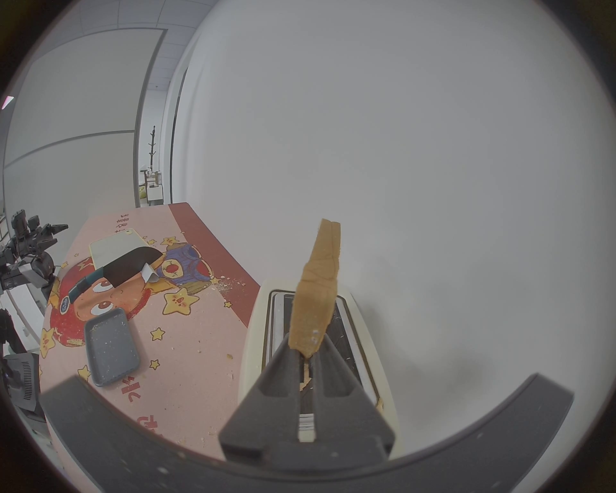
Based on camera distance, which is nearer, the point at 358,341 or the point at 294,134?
the point at 358,341

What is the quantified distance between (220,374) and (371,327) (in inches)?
9.89

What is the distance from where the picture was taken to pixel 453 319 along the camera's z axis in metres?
0.145

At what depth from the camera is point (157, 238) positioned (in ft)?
1.576

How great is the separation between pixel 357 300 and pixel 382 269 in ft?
0.204

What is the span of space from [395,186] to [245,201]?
0.333 m

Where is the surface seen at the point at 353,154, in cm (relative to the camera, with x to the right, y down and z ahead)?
(5.8, -11.9, 19.5)

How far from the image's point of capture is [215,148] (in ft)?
1.572

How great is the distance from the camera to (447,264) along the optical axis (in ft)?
0.480

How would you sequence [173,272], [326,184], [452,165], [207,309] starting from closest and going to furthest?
[452,165], [326,184], [207,309], [173,272]

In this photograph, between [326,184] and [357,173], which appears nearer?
[357,173]

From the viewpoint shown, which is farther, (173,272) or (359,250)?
(173,272)

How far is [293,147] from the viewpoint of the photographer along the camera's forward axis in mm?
257

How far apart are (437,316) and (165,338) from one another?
1.414 ft

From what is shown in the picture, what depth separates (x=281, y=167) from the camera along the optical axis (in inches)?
11.20

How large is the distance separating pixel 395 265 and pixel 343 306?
0.269 feet

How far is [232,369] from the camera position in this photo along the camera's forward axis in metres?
0.226

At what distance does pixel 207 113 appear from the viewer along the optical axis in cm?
50.4

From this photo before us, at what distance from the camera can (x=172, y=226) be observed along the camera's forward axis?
0.581 meters

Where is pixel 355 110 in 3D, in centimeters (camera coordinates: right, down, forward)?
(6.2, -17.9, 17.6)

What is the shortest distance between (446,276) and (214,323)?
38.9cm

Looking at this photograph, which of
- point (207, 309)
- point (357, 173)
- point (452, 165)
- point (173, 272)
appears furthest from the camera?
point (173, 272)

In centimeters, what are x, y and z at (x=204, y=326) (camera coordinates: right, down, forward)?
(-20.4, 15.8, 28.0)
